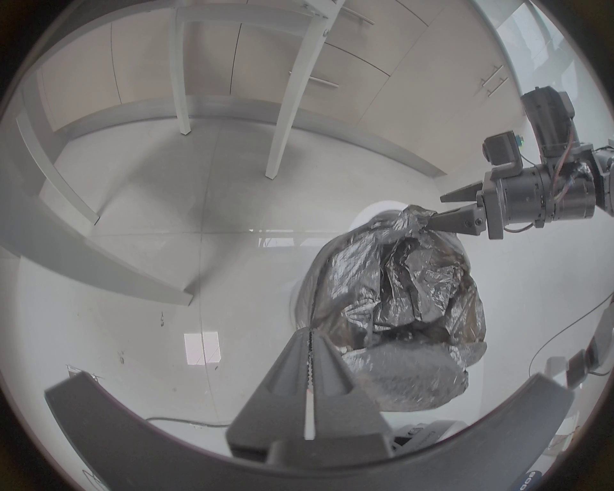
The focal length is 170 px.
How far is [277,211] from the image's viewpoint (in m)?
0.41

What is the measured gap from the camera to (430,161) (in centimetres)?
72.9

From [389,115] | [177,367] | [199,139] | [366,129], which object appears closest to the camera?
[177,367]

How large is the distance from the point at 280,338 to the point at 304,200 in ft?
1.16

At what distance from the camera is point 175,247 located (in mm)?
293

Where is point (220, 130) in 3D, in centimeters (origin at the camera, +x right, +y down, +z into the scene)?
(-29.0, -38.7, 44.6)

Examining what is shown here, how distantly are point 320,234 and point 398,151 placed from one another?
2.328ft

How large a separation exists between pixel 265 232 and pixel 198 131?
43.0cm

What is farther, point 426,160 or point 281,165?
point 426,160

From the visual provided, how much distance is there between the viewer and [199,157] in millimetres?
385

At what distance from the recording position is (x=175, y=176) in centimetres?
34.2

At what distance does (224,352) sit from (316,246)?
0.31 meters

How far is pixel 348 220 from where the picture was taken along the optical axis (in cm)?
49.0

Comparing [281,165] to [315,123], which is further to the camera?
[315,123]

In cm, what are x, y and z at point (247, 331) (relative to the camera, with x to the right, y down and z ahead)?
(-11.6, 16.9, 29.2)

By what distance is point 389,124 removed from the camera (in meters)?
0.53

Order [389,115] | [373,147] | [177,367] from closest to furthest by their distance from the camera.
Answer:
[177,367] < [389,115] < [373,147]

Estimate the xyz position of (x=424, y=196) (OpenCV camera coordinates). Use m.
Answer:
(0.643, -0.270, 0.772)

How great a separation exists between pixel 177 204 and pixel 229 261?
193mm

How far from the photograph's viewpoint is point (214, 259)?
0.32 metres

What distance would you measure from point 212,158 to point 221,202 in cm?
16.1

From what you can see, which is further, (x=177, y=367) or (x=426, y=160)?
(x=426, y=160)

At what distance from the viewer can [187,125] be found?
0.37 m
